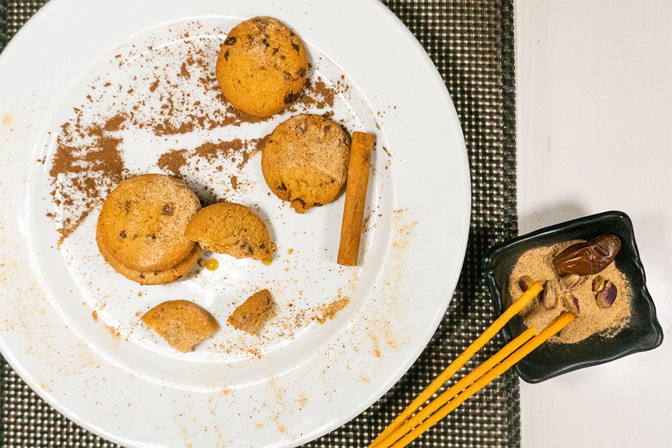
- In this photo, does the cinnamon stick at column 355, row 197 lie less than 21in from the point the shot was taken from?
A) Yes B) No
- A
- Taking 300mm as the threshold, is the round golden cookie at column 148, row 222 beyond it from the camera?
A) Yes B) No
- A
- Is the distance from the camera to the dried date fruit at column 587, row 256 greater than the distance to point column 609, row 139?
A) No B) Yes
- A
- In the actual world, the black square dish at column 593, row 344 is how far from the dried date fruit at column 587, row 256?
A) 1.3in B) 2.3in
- B
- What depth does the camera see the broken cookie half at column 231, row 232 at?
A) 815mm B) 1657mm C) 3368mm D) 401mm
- D
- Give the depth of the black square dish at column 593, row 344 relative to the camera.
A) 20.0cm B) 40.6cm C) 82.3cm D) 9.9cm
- B
